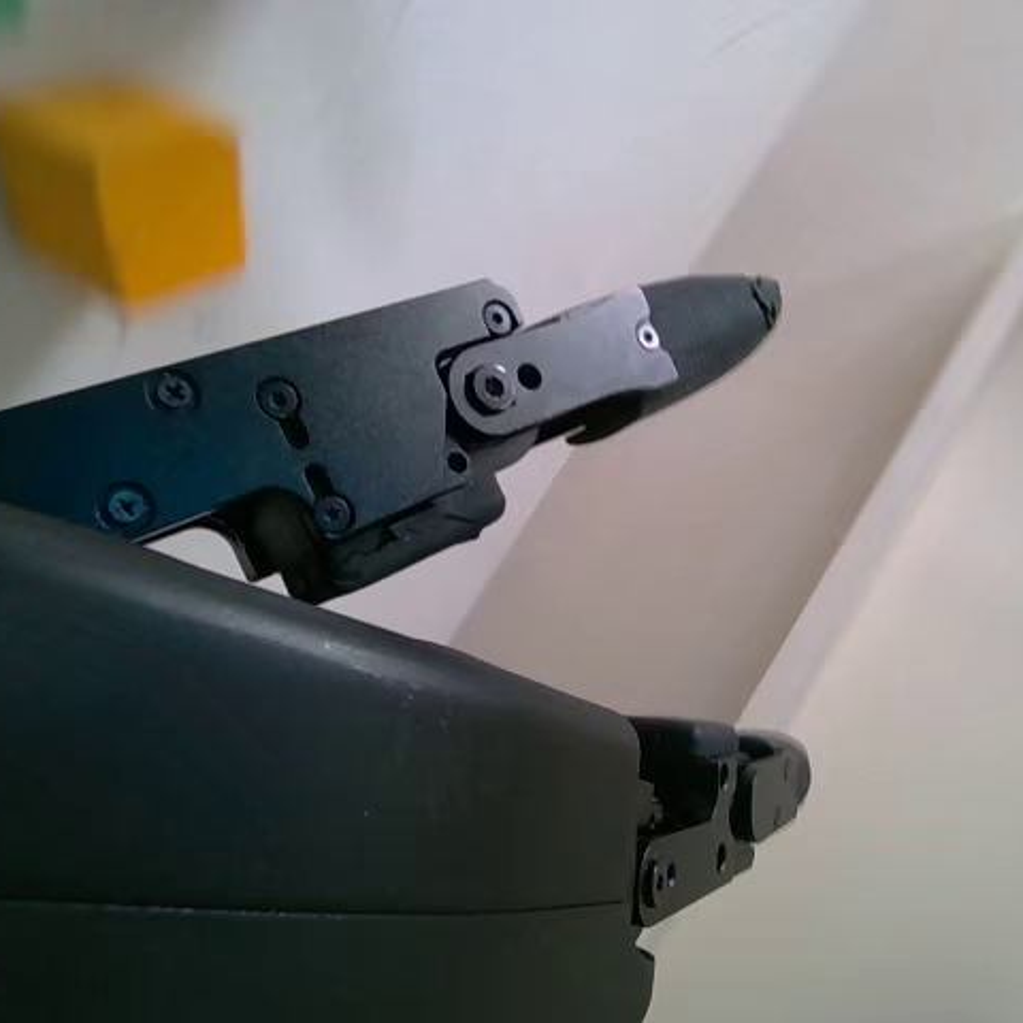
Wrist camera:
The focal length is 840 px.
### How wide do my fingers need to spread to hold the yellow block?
Close to 70 mm.

